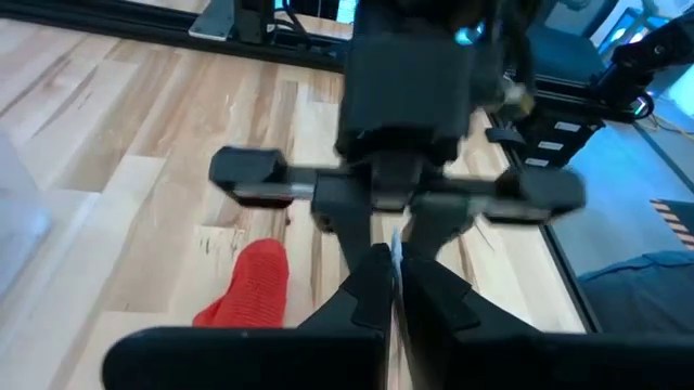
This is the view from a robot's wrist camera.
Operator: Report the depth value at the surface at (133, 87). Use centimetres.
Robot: Roughly 42.6 cm.
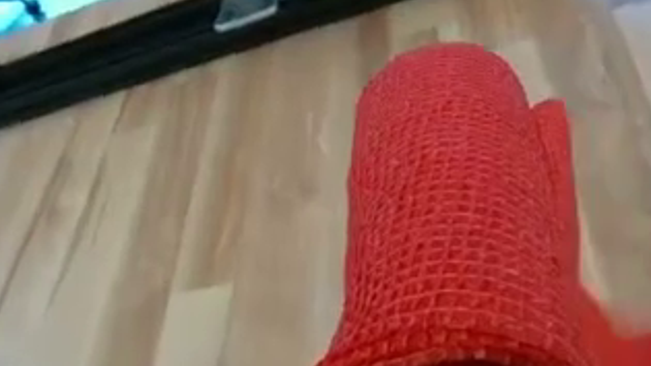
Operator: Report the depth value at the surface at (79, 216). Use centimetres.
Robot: Roughly 45.3 cm.
